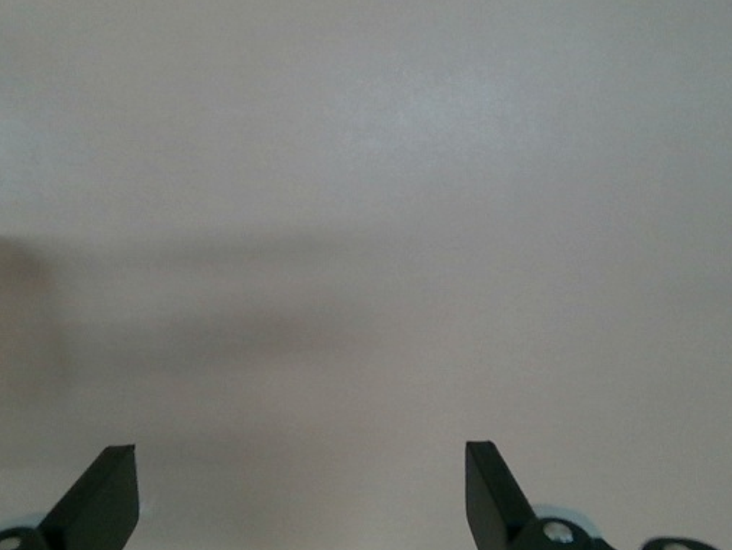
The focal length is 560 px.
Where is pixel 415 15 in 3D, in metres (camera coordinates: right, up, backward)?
(0.047, 0.249, -0.526)

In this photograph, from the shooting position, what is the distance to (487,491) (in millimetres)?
129

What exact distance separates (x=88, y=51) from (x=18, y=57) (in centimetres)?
7.2

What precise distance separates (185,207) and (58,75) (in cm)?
17.9

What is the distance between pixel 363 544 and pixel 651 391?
35.2 centimetres

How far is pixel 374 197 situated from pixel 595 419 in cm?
33.2

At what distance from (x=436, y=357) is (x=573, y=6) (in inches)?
14.51

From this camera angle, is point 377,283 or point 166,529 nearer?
point 377,283

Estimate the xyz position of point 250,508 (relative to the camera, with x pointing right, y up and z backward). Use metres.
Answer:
(-0.128, -0.257, -0.619)

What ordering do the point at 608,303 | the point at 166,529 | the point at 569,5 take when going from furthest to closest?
1. the point at 166,529
2. the point at 608,303
3. the point at 569,5

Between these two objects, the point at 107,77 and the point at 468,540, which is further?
the point at 468,540

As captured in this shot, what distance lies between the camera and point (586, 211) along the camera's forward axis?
1.855ft

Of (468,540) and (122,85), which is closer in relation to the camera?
(122,85)

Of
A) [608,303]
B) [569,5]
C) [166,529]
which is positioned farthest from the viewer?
[166,529]

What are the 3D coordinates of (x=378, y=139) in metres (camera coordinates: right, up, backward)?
(0.012, 0.134, -0.547)

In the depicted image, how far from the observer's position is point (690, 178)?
56.1cm

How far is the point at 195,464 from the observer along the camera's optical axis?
607 millimetres

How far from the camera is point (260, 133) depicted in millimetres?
543

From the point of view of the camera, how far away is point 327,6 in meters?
0.52

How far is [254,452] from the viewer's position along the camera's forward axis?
1.989 feet

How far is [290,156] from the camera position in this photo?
1.799ft

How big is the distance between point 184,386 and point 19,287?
0.659ft

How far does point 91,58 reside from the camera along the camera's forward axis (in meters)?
0.53
